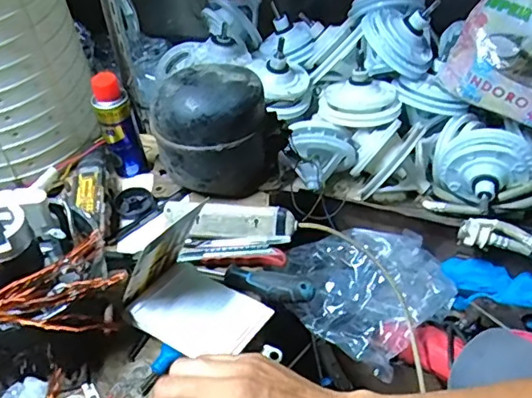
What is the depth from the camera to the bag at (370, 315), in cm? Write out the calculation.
Opposite edges: (290, 249), (409, 347)
Actual size across the line of sight ≈ 23.8 cm
Size in the image = √((409 - 290)² + (347 - 249)²) = 154 px
Focal length ≈ 530 px
Depth = focal length · actual size / size in the image = 530 · 23.8 / 154 = 81.9 cm
